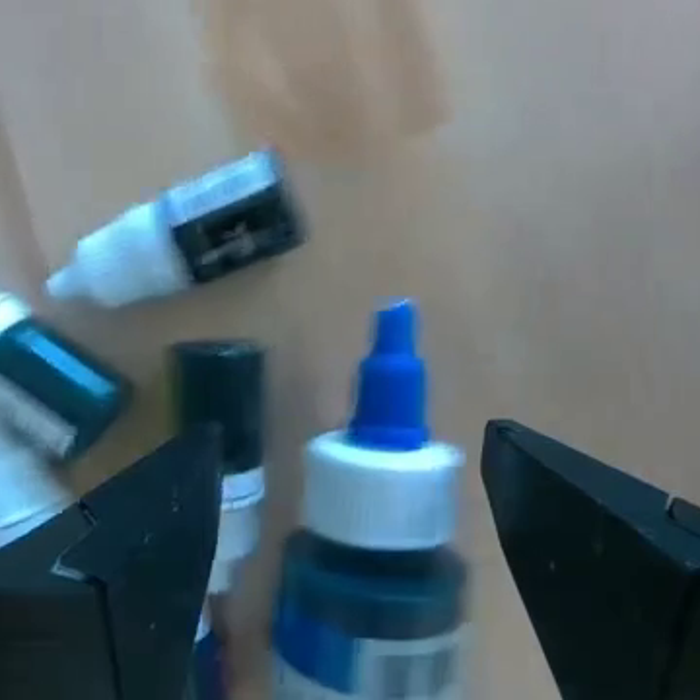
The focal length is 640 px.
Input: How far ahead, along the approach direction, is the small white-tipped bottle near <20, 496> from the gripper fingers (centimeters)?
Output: 0.6
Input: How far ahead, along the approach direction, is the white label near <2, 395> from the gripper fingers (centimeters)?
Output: 1.0
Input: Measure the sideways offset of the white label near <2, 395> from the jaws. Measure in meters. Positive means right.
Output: -0.067
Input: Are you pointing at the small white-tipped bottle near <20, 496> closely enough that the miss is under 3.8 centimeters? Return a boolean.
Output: False
